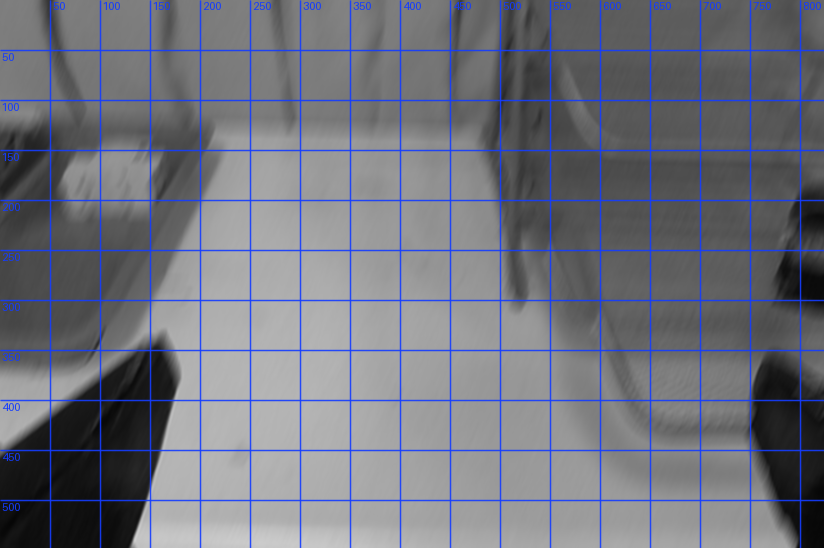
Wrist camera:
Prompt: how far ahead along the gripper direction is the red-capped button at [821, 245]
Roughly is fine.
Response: 9 in.

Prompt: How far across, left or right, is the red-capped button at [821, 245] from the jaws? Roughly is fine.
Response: 9 in to the right.

